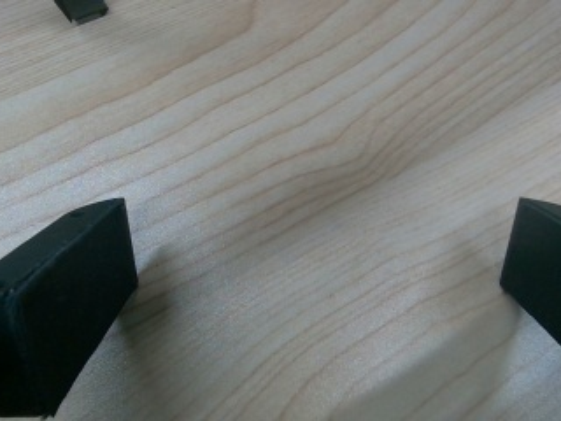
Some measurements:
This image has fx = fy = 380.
Roughly how far is the surface at (274, 376) from the surface at (505, 67) in the actual scene? Roughly is fine.

About 131 mm

Depth of the surface at (163, 378) from the viewer? Roughly is fine.

About 91 mm

Tell me how much more distant the surface at (505, 67) is than the surface at (402, 262). Roughly is fine.

About 31 mm

